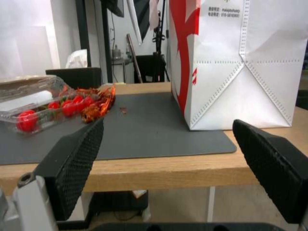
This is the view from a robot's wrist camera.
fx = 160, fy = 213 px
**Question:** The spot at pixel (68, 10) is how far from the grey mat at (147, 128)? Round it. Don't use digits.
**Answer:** ninety-one centimetres

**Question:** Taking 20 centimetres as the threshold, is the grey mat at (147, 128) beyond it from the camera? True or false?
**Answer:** true

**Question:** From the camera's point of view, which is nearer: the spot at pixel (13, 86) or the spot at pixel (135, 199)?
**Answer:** the spot at pixel (13, 86)

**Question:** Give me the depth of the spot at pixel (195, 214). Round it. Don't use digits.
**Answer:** one hundred twenty centimetres

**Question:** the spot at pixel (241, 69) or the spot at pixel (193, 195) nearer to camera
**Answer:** the spot at pixel (241, 69)

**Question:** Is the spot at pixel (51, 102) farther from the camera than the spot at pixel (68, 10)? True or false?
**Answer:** false

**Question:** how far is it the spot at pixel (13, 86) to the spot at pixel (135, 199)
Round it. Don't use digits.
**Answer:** one hundred one centimetres

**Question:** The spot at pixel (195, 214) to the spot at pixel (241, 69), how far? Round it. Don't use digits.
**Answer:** one hundred fourteen centimetres

